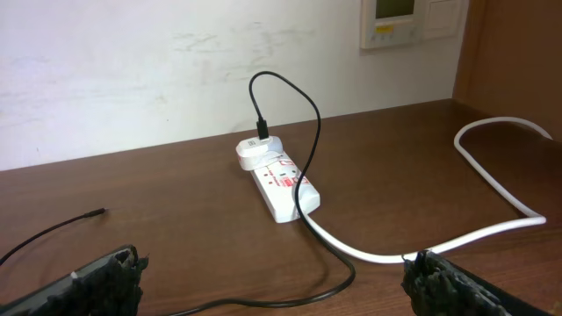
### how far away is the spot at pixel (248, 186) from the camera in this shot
I'd estimate 44.8 cm.

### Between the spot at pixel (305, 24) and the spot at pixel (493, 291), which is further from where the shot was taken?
The spot at pixel (305, 24), by depth.

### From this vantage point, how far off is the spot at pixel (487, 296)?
6.3 cm.

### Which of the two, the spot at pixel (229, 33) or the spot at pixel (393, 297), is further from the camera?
The spot at pixel (229, 33) sits farther back.

